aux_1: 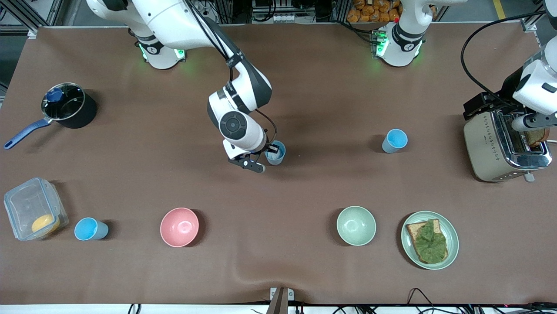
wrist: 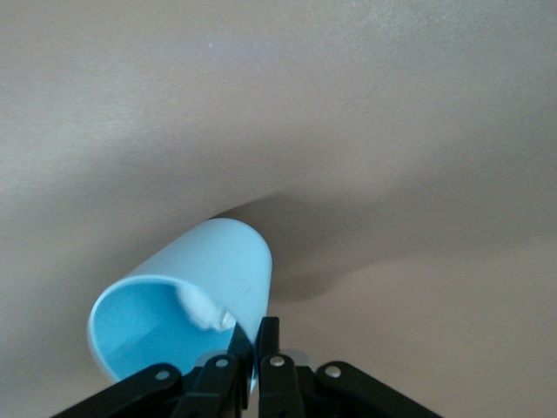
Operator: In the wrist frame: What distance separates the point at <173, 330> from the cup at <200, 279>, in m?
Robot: 0.070 m.
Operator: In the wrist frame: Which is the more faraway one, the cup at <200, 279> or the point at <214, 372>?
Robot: The cup at <200, 279>.
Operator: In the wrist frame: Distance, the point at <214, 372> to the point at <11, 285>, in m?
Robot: 0.209 m.
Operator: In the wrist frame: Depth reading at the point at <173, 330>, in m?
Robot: 0.188 m.
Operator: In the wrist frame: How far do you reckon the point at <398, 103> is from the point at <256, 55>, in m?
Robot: 0.079 m.
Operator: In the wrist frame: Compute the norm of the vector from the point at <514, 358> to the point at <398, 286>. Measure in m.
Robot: 0.107 m.
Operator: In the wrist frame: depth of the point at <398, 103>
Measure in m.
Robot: 0.180 m.
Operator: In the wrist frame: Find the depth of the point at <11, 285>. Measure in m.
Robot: 0.236 m.
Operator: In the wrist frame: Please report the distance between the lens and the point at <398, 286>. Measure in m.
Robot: 0.222 m.
